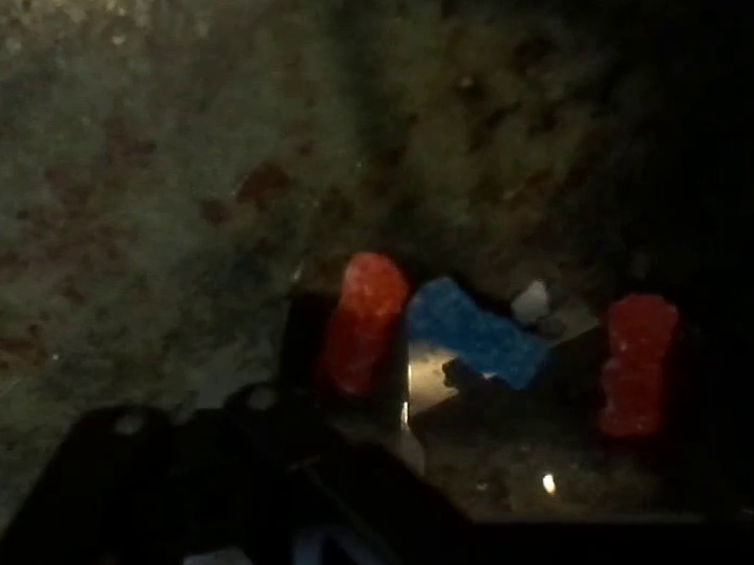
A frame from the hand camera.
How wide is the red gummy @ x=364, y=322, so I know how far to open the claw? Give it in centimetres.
1.3 centimetres
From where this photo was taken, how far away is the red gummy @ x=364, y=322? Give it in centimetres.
16.0 centimetres
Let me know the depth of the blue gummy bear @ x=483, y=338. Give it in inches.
6.3 inches
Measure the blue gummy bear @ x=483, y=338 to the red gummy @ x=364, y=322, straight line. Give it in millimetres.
25 millimetres
